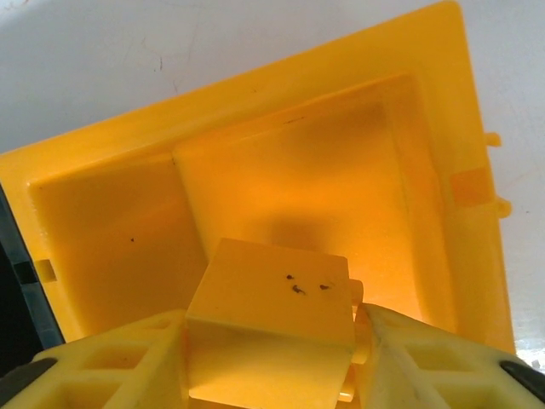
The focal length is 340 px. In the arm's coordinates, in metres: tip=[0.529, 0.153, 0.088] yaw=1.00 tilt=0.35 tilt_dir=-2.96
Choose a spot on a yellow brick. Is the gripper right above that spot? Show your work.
Yellow brick: pixel (268, 298)
Going straight down, the gripper lands at: (275, 324)
Gap right in the image ≈ 0.000 m
Gap up in the image ≈ 0.012 m
Image right, in the arm's axes = (cos(yaw), sin(yaw)) = (cos(1.00), sin(1.00)) = (0.540, 0.841)
Image up, in the arm's axes = (-sin(yaw), cos(yaw)) = (-0.841, 0.540)
Move = gap right · image right + gap up · image up = 0.000 · (0.540, 0.841) + 0.012 · (-0.841, 0.540) = (-0.010, 0.006) m
Goal = tip + move = (0.529, 0.153) + (-0.010, 0.006) = (0.519, 0.159) m
Length of the move = √((-0.010)² + 0.006²) = 0.012 m
Lined up (within 0.02 m)? 0.012 < 0.02, so yes
